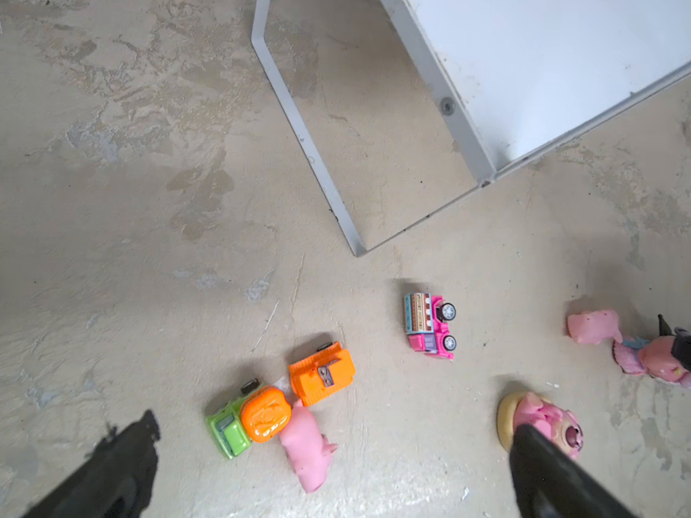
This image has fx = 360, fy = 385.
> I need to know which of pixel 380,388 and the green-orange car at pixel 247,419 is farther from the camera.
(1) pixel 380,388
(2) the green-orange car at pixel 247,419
1
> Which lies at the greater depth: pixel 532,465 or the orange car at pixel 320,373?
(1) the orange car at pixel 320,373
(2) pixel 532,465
1
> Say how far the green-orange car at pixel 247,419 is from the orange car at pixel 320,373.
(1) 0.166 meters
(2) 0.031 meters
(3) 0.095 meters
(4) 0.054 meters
4
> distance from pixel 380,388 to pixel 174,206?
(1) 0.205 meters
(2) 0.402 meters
1
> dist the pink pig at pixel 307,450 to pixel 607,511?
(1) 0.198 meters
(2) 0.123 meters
1
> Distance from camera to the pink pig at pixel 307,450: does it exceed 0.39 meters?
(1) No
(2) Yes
1
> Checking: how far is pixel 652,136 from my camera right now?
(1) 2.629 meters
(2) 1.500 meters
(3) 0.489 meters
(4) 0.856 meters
3
